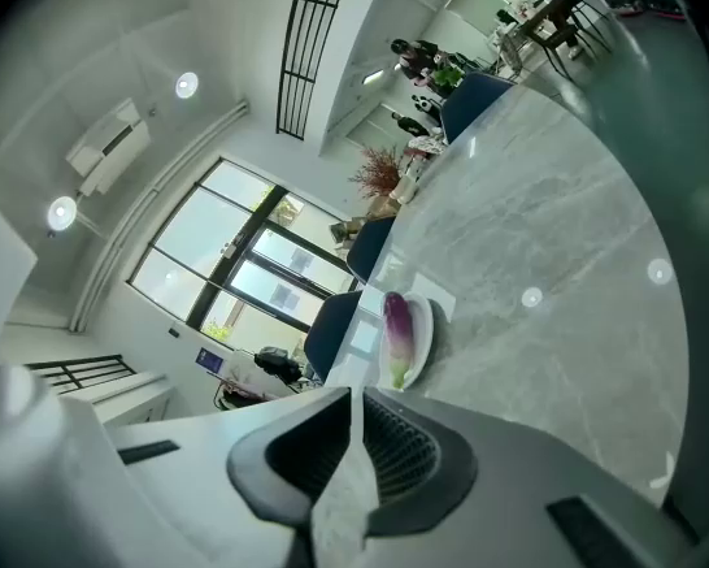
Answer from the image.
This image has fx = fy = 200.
Q1. Looking at this photo, is the point at column 386, row 234 or the point at column 247, row 299 farther from where the picture was taken?
A1. the point at column 247, row 299

Q2. What's the depth of the point at column 273, row 147 in this frame?
A2. about 3.98 metres

Q3. Identify whichever of the point at column 314, row 274 and the point at column 243, row 302 lies farther from the camera.
A3. the point at column 314, row 274

Q4. how far away is the point at column 260, row 306 from the camera in this shot
A4. about 3.51 metres

Q5. What's the camera's distance to the point at column 342, row 156?
A5. about 4.46 metres

Q6. Distance, the point at column 243, row 302 to the point at column 386, row 234?
A6. about 3.43 metres

